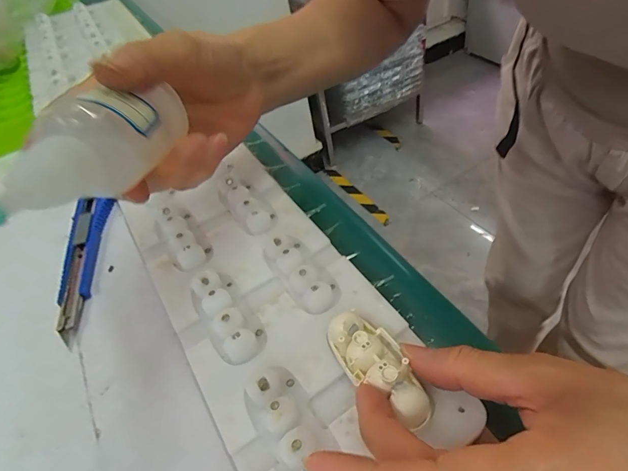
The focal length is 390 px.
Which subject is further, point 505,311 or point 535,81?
point 505,311

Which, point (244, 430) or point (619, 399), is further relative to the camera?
point (244, 430)

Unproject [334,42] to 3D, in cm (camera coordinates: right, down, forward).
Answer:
(1.7, -15.2, 31.0)

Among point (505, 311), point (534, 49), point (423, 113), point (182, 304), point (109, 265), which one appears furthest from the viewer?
point (423, 113)

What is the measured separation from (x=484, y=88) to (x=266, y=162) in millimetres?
1975

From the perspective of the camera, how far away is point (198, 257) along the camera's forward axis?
249 mm

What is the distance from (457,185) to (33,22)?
126.5 centimetres

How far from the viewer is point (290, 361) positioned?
19.7 centimetres

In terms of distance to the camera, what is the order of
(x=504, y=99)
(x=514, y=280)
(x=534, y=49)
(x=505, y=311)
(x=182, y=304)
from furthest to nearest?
(x=505, y=311) > (x=514, y=280) > (x=504, y=99) > (x=534, y=49) > (x=182, y=304)

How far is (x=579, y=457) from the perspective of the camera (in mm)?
105

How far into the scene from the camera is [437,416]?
0.169m

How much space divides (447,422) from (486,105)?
200.5 cm

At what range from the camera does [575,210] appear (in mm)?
536

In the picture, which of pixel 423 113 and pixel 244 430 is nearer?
pixel 244 430

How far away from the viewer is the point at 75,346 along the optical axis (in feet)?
0.809

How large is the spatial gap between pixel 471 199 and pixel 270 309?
1313 millimetres

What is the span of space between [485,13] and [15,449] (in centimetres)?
234.0

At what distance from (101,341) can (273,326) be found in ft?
0.358

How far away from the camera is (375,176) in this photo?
61.72 inches

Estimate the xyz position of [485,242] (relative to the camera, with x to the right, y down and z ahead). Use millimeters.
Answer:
(586, 23, 1285)

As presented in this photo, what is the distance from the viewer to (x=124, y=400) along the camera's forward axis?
0.714ft

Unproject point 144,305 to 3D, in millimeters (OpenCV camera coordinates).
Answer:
(-103, 43, 255)

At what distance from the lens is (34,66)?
42.5cm
